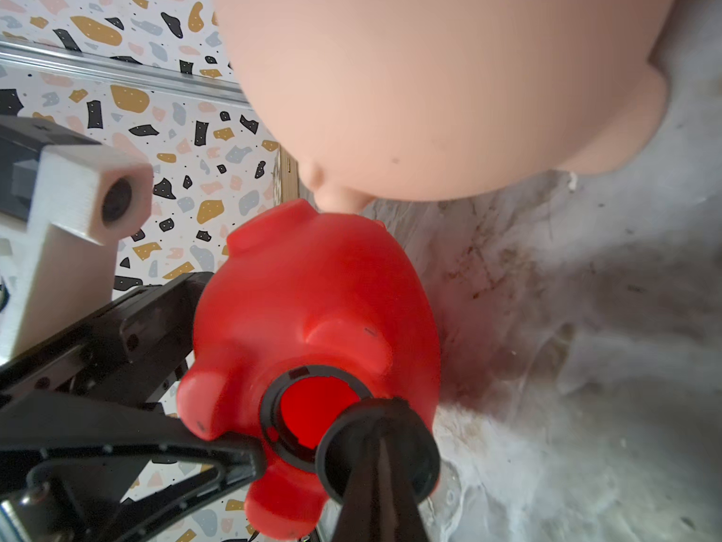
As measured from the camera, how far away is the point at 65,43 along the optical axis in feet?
1.998

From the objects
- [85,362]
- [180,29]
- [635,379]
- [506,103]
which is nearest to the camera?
[506,103]

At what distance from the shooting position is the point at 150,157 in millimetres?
685

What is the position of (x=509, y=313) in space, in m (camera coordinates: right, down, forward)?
(0.057, 0.015, 0.119)

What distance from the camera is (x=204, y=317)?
0.127 m

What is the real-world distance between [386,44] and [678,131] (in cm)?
7.3

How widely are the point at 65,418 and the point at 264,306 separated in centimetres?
6.7

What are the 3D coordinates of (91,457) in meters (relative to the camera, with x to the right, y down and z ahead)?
(-0.084, 0.054, 0.104)

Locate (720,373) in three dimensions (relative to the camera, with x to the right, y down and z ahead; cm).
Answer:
(7.7, 2.1, 6.4)

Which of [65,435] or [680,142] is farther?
[65,435]

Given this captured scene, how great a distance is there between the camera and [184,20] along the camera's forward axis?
1.851 ft

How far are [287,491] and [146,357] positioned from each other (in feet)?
0.332

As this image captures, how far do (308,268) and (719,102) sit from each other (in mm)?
115

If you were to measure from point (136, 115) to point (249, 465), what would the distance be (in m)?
0.790

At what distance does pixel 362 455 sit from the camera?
0.275ft

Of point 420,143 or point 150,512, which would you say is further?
point 150,512

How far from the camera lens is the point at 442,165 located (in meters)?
0.063

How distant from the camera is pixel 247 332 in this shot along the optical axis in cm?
11.5

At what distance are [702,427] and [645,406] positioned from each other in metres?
0.011

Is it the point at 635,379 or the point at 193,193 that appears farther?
the point at 193,193

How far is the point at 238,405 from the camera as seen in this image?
0.114 metres

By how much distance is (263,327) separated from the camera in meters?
0.114

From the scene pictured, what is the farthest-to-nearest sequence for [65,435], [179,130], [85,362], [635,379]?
[179,130], [85,362], [65,435], [635,379]
